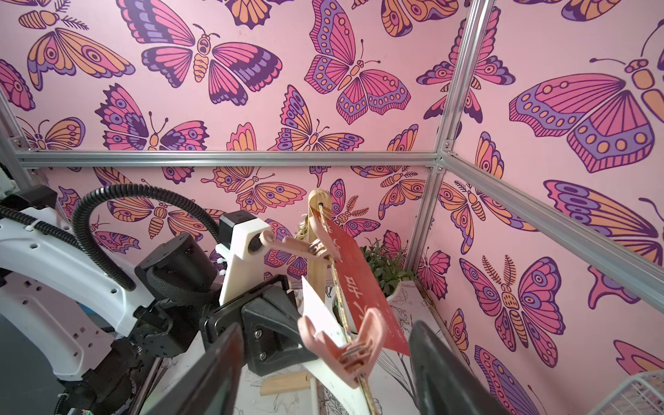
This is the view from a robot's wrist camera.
**Compute the lateral displacement of the pinkish clothespin located at (351, 359) from the center of the fingertips. Tell me briefly.**
Estimate: 1.3 cm to the right.

**The pinkish clothespin located at (351, 359): how far in front of the fingers, along the direction the hand points? Tell me briefly.**
Close to 1.4 cm.

**Teleop check: in the wrist view, should I jog up or down to line up with the pinkish clothespin located at (351, 359), and how far? Tell me briefly.**
About 3.6 cm down.

